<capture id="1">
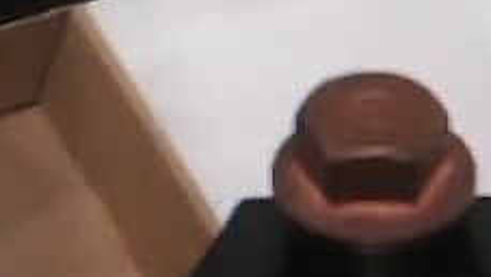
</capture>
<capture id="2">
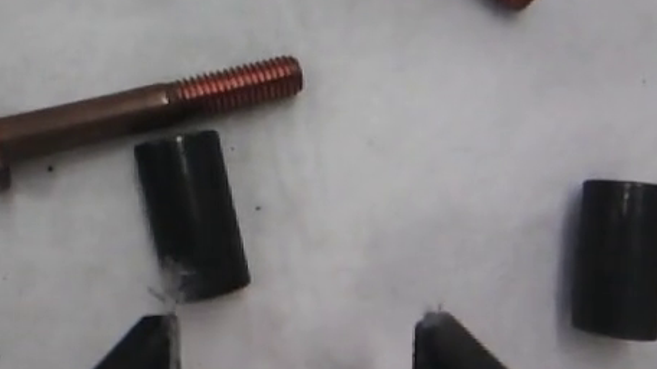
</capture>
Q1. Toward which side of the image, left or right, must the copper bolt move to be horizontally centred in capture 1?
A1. left

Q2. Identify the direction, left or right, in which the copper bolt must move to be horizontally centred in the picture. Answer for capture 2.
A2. right

